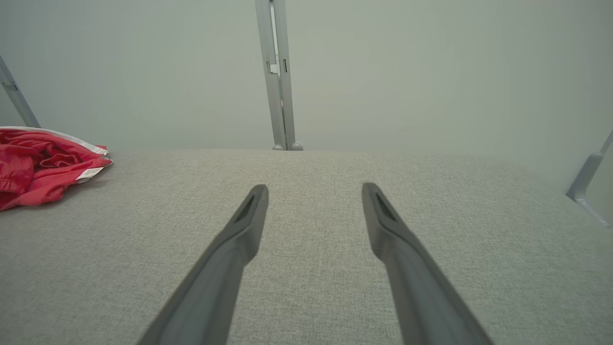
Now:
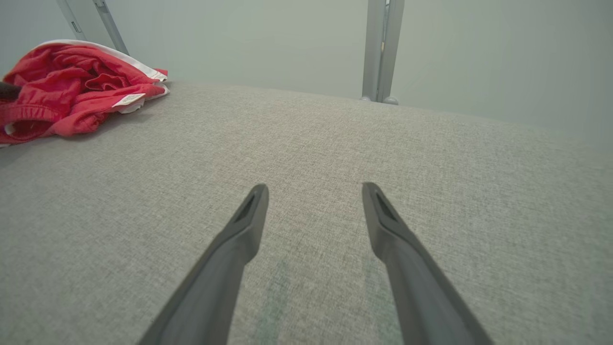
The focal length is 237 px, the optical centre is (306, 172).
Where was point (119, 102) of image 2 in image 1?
[81, 176]
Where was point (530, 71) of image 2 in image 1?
[376, 117]
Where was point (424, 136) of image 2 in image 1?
[300, 168]
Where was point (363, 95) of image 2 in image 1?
[275, 143]
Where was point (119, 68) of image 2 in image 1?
[71, 148]
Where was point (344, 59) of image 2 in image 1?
[255, 119]
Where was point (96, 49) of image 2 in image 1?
[47, 134]
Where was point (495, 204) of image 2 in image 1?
[328, 195]
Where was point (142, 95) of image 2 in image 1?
[101, 168]
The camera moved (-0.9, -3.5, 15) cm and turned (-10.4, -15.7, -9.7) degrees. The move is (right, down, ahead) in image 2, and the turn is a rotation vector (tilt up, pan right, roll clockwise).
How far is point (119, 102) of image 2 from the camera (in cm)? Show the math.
Same point in image 1: (81, 176)
Lens distortion: too large to triangulate
Depth: about 27.5 cm
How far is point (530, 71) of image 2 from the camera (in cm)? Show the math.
Same point in image 1: (376, 117)
Lens distortion: too large to triangulate
Depth: about 44.5 cm
